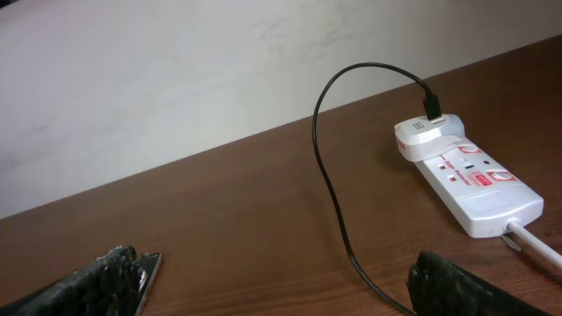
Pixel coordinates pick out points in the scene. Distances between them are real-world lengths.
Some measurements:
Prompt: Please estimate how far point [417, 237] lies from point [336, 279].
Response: approximately 9.0 centimeters

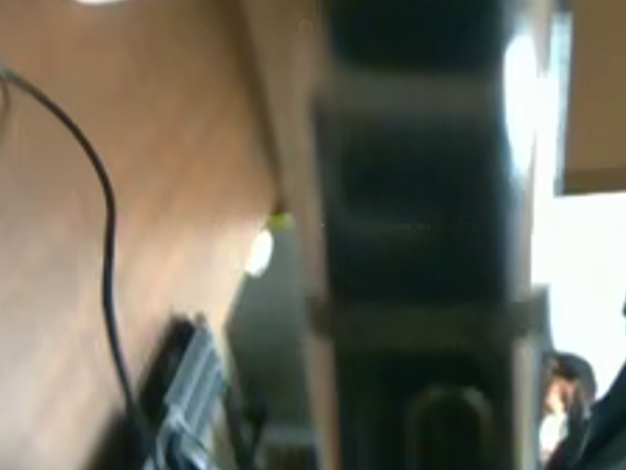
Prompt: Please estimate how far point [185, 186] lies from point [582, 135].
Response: approximately 40.1 centimeters

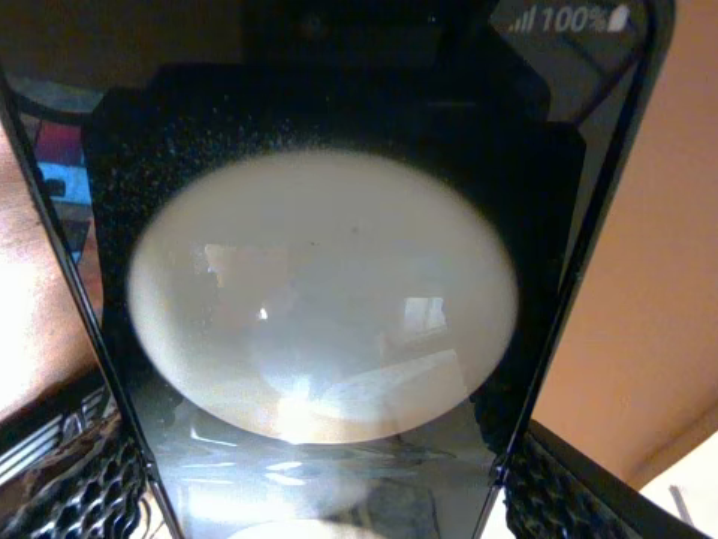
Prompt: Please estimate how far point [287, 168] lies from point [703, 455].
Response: approximately 112.8 centimeters

